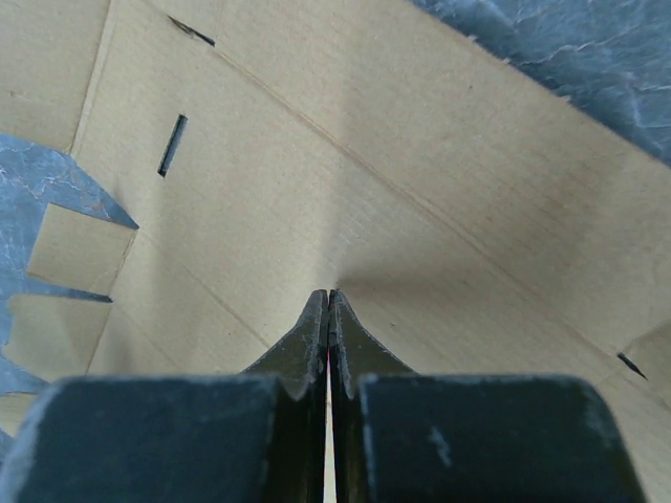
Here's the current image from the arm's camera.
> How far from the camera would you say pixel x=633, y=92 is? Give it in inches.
4.3 in, roughly.
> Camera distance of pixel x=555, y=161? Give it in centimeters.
11.6 cm, roughly.
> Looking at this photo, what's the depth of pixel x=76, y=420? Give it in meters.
I'd estimate 0.032 m.
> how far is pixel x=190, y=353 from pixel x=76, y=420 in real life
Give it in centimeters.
It's about 17.7 cm.
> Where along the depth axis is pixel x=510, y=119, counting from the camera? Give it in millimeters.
Its depth is about 119 mm.
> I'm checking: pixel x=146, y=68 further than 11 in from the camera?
No.
